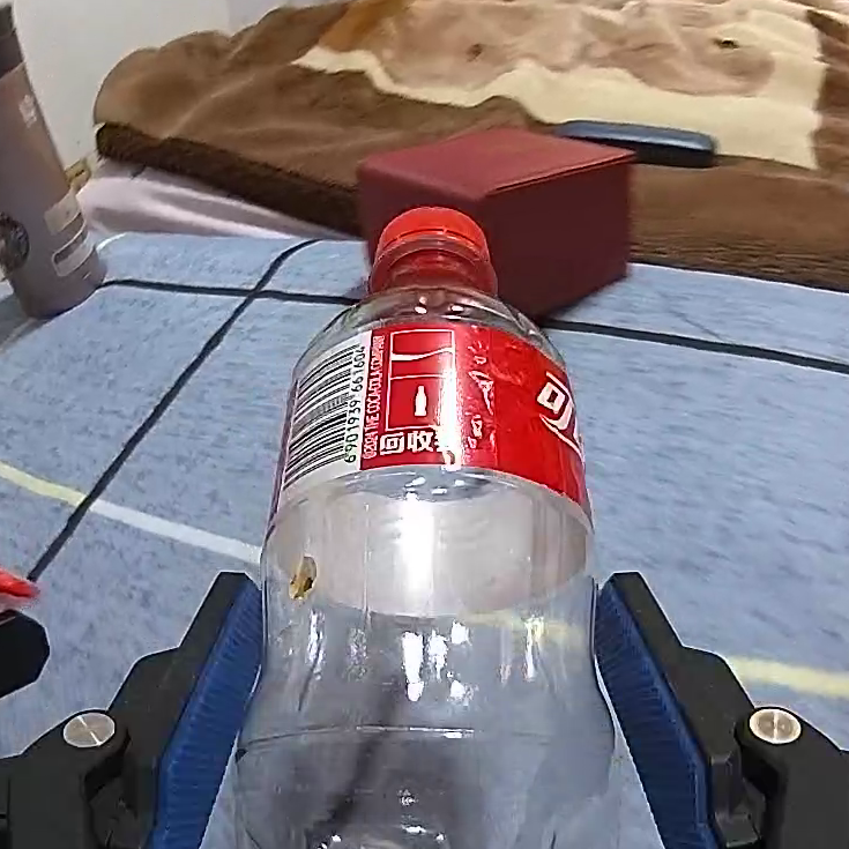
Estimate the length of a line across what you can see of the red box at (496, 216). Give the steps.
True span ≈ 13.9 cm
Endpoints: (358, 190), (630, 243)
Apparent span = √((630 − 358)² + (243 − 190)²) = 277 px
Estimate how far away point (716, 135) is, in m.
0.597
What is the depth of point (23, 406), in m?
0.351
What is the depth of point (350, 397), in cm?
12.7
